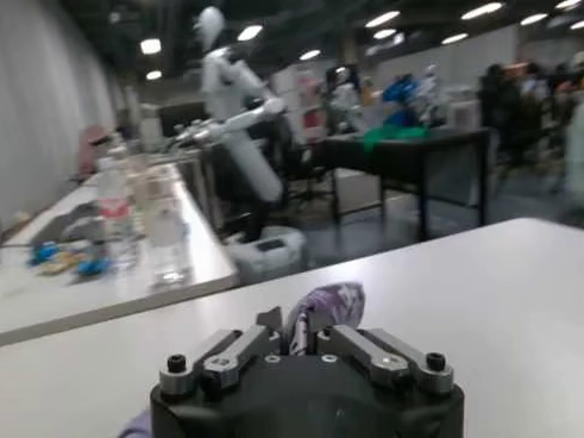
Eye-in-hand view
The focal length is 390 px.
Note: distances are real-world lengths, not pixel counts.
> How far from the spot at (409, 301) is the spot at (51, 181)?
412.7 centimetres
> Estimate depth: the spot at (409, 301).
53.9 centimetres
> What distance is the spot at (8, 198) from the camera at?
281.0 centimetres
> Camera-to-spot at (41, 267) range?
84.4 centimetres
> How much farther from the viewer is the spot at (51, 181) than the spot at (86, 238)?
274.6 centimetres
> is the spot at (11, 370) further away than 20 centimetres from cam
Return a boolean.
true
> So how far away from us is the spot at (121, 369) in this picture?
46.0 centimetres
